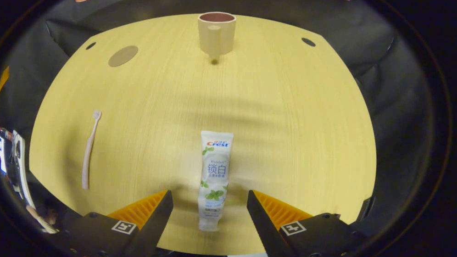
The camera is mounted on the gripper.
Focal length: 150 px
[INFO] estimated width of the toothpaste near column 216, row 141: 0.032m.
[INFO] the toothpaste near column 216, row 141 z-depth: 0.196m.
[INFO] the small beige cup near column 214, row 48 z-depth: 0.215m.
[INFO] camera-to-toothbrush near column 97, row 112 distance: 0.230m.
